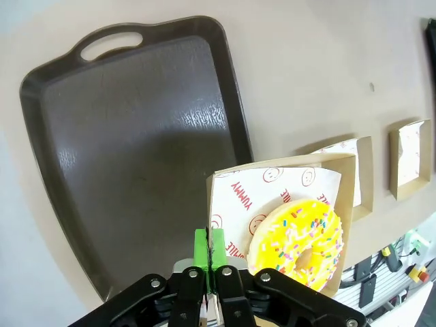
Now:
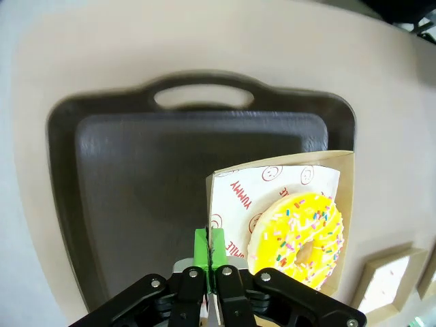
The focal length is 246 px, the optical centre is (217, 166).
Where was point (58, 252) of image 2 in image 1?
[40, 194]
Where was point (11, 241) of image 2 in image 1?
[6, 201]
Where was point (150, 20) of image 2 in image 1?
[74, 13]
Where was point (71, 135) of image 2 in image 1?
[36, 98]
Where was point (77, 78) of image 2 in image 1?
[35, 62]
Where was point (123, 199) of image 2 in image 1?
[75, 131]
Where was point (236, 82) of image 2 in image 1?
[124, 28]
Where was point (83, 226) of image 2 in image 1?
[52, 162]
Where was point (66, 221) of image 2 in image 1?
[39, 157]
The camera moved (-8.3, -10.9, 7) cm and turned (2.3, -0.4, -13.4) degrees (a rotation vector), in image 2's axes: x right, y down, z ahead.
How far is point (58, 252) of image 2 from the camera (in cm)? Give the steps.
Same point in image 1: (40, 194)
Lens distortion: too large to triangulate
Depth ≈ 23.7 cm
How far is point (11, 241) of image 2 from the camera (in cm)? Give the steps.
Same point in image 1: (6, 201)
Lens distortion: too large to triangulate
Depth ≈ 22.8 cm
